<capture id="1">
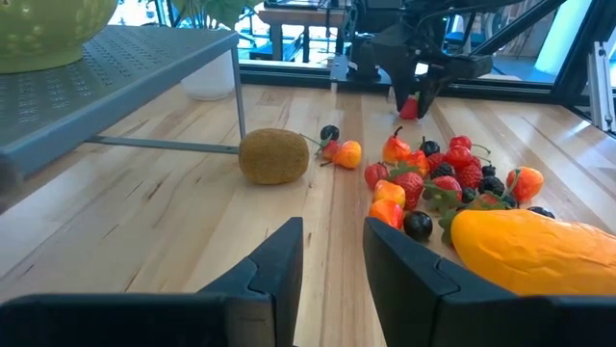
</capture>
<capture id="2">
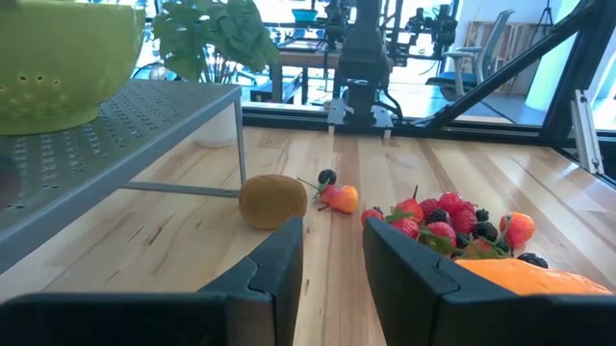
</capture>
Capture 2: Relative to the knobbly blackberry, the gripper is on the left.
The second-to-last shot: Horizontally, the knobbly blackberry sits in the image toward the right.
